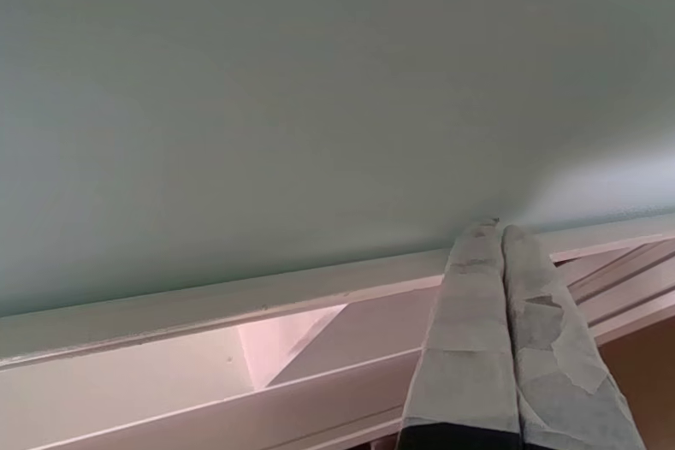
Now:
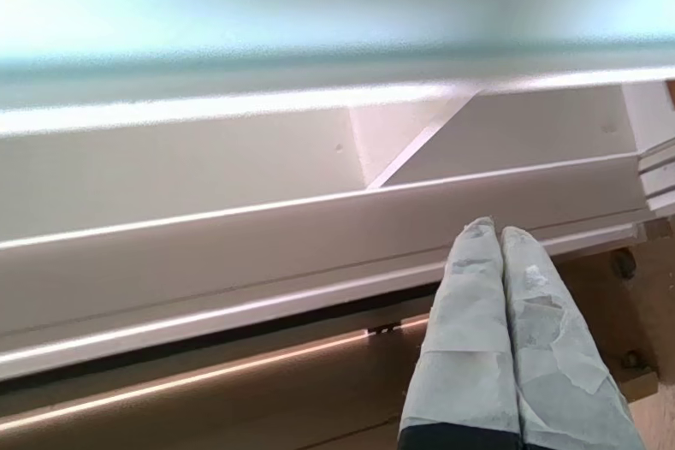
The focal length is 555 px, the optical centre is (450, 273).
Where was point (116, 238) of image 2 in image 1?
out of view
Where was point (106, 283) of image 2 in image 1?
out of view
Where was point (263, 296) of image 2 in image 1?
out of view
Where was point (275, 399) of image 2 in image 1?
out of view
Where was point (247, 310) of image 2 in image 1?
out of view
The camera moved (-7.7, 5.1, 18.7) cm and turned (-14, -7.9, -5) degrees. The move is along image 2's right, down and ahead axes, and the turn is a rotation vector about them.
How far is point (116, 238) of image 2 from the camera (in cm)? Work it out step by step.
Match in image 1: out of view, so can't triangulate
Depth: about 60.3 cm
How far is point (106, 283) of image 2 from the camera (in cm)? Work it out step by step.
Match in image 1: out of view, so can't triangulate
Depth: about 59.3 cm
